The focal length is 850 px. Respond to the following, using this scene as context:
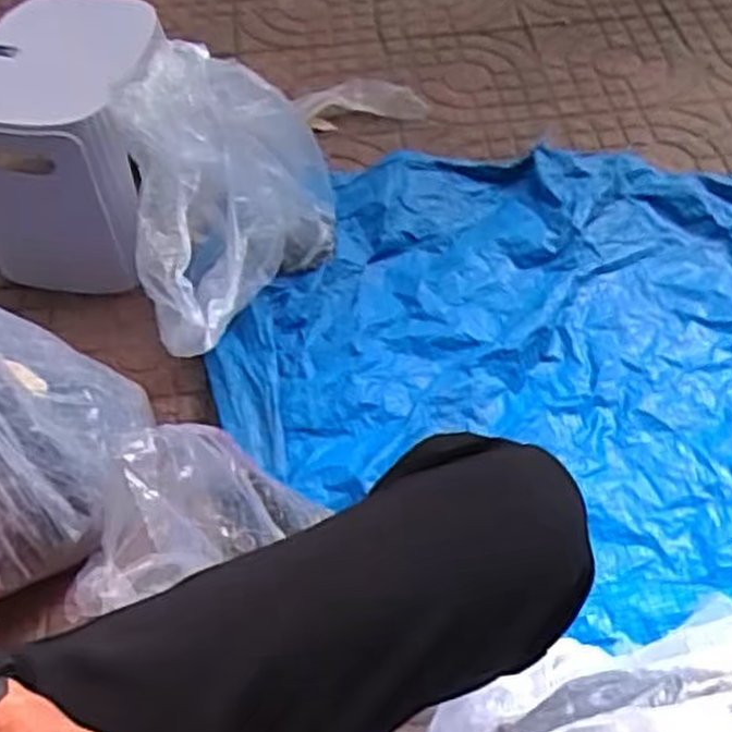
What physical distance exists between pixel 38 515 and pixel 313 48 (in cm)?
100.6

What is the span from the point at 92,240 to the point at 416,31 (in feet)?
2.321

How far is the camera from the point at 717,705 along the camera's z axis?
18.34 inches

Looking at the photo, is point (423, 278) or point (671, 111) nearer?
point (423, 278)

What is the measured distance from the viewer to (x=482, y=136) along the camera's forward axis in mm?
1312

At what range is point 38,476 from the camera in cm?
76.8

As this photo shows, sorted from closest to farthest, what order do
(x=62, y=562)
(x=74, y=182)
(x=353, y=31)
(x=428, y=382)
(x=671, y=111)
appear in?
(x=62, y=562) < (x=428, y=382) < (x=74, y=182) < (x=671, y=111) < (x=353, y=31)

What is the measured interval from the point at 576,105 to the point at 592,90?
4.5 centimetres

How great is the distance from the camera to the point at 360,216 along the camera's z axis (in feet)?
3.786

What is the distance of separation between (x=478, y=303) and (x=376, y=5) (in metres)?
0.829

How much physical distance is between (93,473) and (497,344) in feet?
1.633

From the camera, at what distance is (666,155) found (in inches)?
51.11

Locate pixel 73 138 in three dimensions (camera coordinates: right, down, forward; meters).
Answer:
(-0.341, -0.265, 0.986)

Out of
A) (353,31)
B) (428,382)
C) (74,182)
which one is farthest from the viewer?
(353,31)

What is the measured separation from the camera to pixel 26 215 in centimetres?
119.8

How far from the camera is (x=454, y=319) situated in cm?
107.4

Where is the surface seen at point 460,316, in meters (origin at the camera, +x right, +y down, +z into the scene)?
(0.119, -0.063, 1.076)

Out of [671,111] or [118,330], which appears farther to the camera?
[671,111]

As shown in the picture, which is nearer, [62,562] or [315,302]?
[62,562]

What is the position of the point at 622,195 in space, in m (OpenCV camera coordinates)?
(0.353, -0.235, 1.171)

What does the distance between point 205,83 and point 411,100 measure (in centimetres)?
48.0

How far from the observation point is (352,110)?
1.322 m

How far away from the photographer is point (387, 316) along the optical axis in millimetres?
1073
